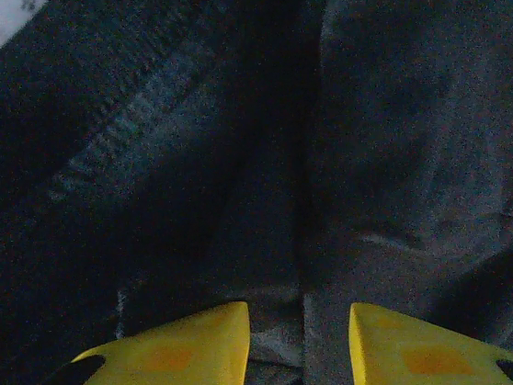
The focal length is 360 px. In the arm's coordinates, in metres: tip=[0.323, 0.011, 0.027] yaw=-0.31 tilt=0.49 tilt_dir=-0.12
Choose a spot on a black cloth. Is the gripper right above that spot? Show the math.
Black cloth: pixel (292, 143)
Where the gripper would land: (284, 300)
Gap right in the image ≈ 0.008 m
Gap up in the image ≈ 0.041 m
Image right, in the arm's axes = (cos(yaw), sin(yaw)) = (cos(-0.31), sin(-0.31)) = (0.952, -0.305)
Image up, in the arm's axes = (-sin(yaw), cos(yaw)) = (0.305, 0.952)
Move = gap right × image right + gap up × image up = 0.008 × (0.952, -0.305) + 0.041 × (0.305, 0.952) = (0.020, 0.037) m
Target = tip + move = (0.323, 0.011) + (0.020, 0.037) = (0.343, 0.048) m
Length of the move = √(0.020² + 0.037²) = 0.042 m
Lined up (within 0.02 m)? 0.042 ≥ 0.02, so no
